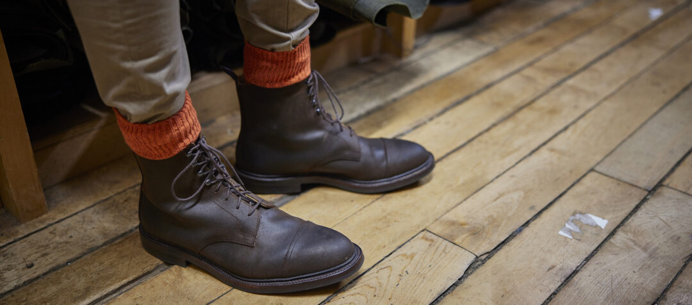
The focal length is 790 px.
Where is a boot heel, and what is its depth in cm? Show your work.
Location: (270, 183)
Endpoints: (240, 177), (301, 188)
Span in pixels = √((301 − 240)² + (188 − 177)²) = 62 px
True span ≈ 9.7 cm
Distance from the camera = focal length × true span ÷ span in pixels = 790 × 9.7 ÷ 62 = 123.6 cm
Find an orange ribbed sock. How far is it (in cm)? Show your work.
Location: (162, 132)
Endpoints: (125, 141), (199, 125)
Span in pixels = √((199 − 125)² + (141 − 125)²) = 76 px
True span ≈ 9.4 cm
Distance from the camera = focal length × true span ÷ span in pixels = 790 × 9.4 ÷ 76 = 97.7 cm
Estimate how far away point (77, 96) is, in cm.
132.0
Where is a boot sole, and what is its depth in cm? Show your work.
Location: (251, 284)
Endpoints: (145, 249), (355, 272)
Span in pixels = √((355 − 145)² + (272 − 249)²) = 211 px
True span ≈ 27.9 cm
Distance from the camera = focal length × true span ÷ span in pixels = 790 × 27.9 ÷ 211 = 104.5 cm
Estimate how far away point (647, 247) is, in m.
1.120
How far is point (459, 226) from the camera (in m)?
1.169
